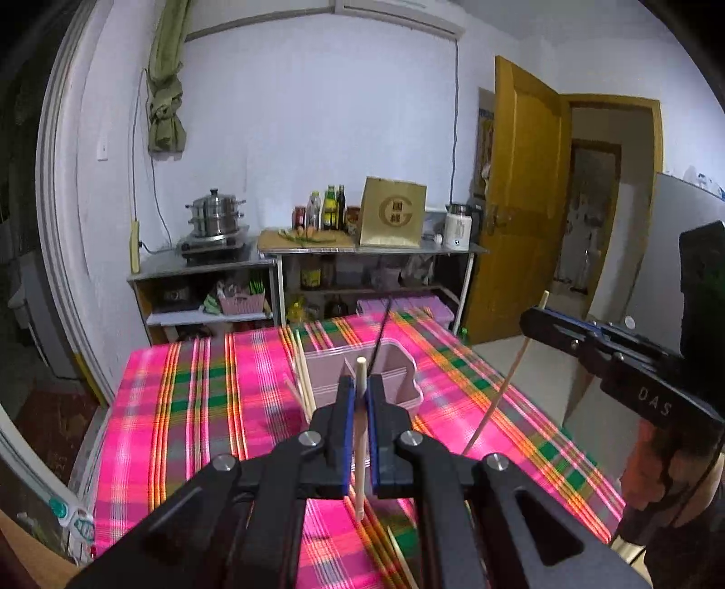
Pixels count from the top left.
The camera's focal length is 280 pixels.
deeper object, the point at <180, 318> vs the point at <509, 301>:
The point at <509, 301>.
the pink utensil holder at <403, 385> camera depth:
0.4 m.
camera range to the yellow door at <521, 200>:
1.4 m.
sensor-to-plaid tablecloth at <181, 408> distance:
0.4 m.
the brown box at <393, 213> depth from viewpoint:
1.2 m.
